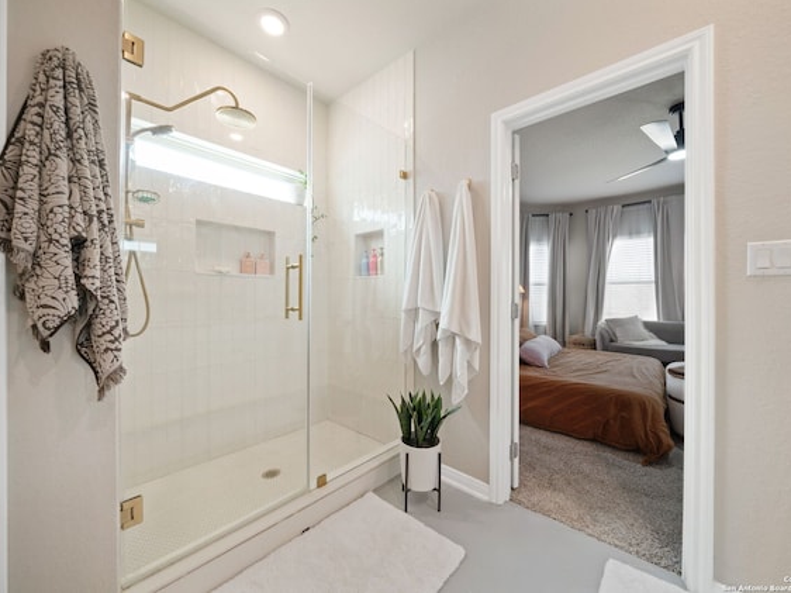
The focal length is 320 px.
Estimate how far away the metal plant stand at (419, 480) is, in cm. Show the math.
Edge pixels: (408, 445), (407, 512)
Physical span ≈ 35.4 cm
Span in pixels = √((408 - 407)² + (512 - 445)²) = 67 px
Depth = focal length · physical span / span in pixels = 320 · 35.4 / 67 = 169.1 cm
